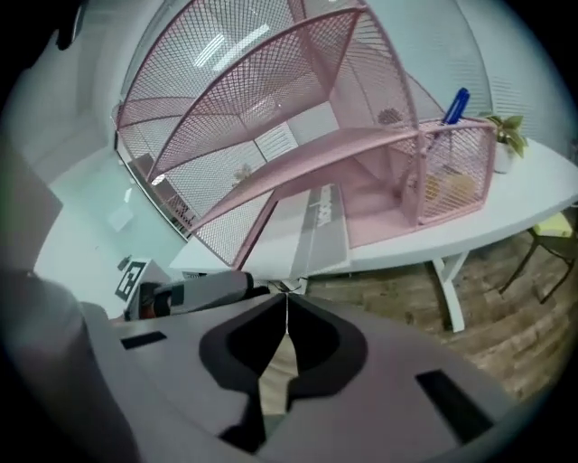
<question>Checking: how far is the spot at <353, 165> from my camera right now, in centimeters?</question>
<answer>25.8 cm</answer>
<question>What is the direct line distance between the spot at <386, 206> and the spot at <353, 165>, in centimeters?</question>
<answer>17.0 cm</answer>
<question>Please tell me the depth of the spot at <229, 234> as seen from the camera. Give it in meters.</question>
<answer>0.199 m</answer>
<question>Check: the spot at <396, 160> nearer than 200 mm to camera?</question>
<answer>yes</answer>
